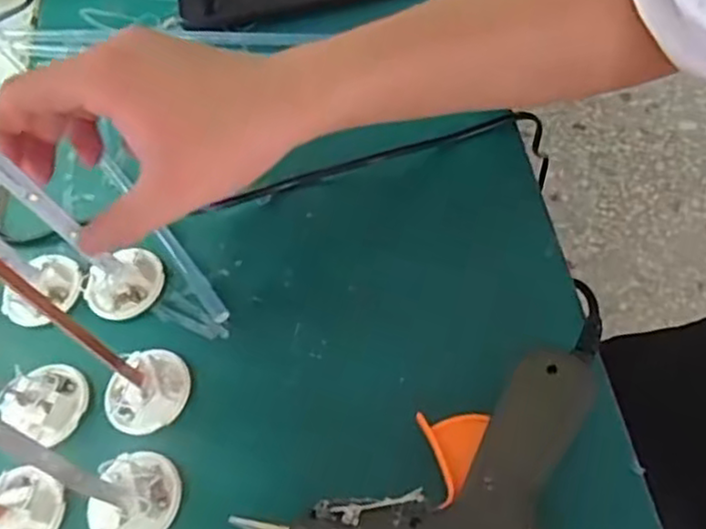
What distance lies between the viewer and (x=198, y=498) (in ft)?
1.074

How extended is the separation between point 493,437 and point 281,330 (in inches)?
4.80

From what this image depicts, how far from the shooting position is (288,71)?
289mm

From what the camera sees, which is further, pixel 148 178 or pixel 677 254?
pixel 677 254

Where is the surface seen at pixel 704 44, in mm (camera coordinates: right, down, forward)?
(168, -105, 300)

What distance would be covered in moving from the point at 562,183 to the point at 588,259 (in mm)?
159

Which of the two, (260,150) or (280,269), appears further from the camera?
(280,269)

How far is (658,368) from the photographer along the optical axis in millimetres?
540

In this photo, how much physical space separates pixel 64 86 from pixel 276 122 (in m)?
0.086

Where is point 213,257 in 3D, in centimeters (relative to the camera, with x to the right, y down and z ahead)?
(-7.3, -0.6, 38.1)

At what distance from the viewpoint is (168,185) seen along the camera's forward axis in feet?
0.980

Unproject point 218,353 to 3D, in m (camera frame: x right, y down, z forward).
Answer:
(-0.064, 0.041, 0.357)

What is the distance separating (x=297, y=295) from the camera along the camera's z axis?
1.198 ft

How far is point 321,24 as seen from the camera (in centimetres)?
45.2

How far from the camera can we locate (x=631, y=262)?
112.2 centimetres

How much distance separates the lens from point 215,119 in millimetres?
293

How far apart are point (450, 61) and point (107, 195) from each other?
0.738 ft

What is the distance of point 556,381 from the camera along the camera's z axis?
0.985ft

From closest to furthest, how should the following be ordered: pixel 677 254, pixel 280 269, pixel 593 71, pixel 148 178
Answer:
pixel 148 178 < pixel 593 71 < pixel 280 269 < pixel 677 254

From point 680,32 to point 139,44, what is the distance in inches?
9.76

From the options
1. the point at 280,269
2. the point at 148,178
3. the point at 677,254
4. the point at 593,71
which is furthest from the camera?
the point at 677,254

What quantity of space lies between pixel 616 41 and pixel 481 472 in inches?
8.44

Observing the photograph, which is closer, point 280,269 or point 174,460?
point 174,460
